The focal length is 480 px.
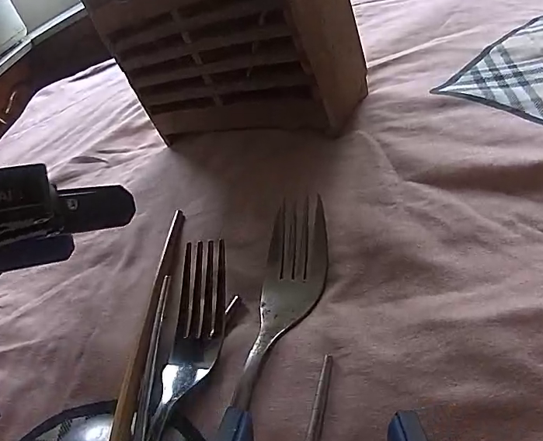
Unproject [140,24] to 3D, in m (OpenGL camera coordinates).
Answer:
(-0.081, 0.123, -0.271)

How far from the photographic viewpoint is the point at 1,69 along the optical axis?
1296mm

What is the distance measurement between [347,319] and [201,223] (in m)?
0.11

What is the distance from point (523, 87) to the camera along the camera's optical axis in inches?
9.44

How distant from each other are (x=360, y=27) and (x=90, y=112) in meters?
0.29

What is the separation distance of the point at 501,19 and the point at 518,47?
2.44 inches

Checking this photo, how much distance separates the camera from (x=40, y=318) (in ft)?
0.79

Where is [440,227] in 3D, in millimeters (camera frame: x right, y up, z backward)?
(67, -2, -184)

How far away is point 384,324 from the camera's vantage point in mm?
158

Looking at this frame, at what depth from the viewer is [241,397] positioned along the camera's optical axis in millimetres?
154

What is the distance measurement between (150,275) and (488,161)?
168mm

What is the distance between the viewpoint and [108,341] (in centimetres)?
20.6

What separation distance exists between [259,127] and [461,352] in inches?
7.76

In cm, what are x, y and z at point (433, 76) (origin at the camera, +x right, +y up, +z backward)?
(10.0, 9.4, -28.2)

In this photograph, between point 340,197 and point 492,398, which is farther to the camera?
point 340,197

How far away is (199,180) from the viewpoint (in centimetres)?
28.0

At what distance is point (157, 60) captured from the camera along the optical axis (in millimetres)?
289

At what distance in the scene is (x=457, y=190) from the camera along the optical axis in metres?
0.20

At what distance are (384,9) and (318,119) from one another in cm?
21.5

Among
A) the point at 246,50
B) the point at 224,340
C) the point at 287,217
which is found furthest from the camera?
the point at 246,50

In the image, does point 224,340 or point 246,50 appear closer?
point 224,340

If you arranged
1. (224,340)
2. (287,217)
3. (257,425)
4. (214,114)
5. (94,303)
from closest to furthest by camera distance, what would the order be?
(257,425)
(224,340)
(287,217)
(94,303)
(214,114)

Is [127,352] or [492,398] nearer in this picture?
[492,398]
